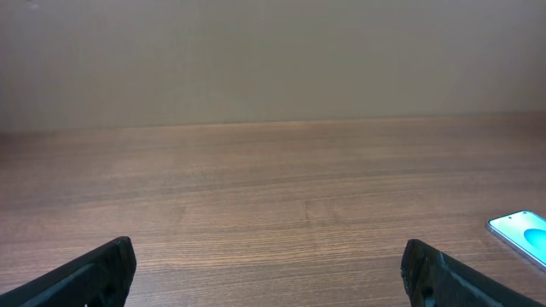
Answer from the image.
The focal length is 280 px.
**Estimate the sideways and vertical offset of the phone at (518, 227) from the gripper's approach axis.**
Move the gripper 29.4cm right and 15.0cm down.

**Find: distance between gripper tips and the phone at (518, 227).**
Around 37.8cm, I'd say.

